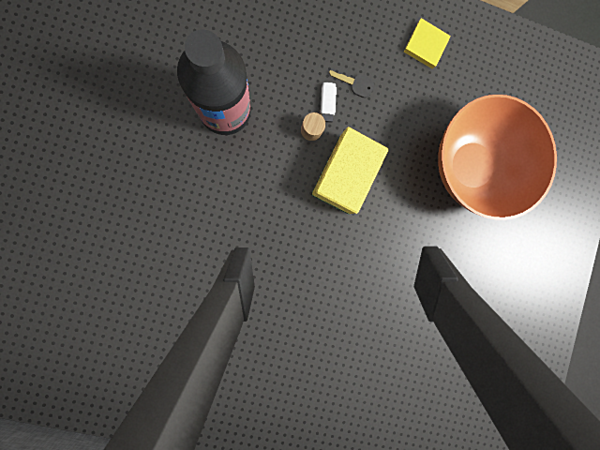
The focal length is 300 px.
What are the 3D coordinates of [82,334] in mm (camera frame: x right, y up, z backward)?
(-254, -127, -350)

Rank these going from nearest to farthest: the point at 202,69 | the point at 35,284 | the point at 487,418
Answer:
the point at 202,69
the point at 35,284
the point at 487,418

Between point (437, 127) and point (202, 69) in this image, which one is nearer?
point (202, 69)

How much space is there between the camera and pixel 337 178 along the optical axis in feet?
1.149

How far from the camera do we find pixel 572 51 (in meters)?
0.428

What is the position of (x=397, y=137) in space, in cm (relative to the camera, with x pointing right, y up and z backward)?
(12.8, 11.6, -39.6)

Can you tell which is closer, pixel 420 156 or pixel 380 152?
pixel 380 152

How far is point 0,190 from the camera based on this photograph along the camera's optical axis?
0.341 m

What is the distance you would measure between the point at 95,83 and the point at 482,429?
2.173ft

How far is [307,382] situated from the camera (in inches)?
15.00

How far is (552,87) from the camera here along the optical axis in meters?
0.424

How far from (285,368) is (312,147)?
0.281 m

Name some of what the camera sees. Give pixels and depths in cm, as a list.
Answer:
- sponge [350, 172]: 35.2 cm
- cylinder [312, 127]: 35.9 cm
- bowl [498, 157]: 40.8 cm
- key [356, 83]: 38.7 cm
- plug [328, 101]: 37.8 cm
- bottle [215, 82]: 26.4 cm

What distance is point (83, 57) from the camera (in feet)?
1.153

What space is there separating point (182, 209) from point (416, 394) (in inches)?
15.16

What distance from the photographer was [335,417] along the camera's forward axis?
1.263ft

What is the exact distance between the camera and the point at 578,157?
42.8cm

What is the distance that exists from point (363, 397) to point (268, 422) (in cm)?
12.4
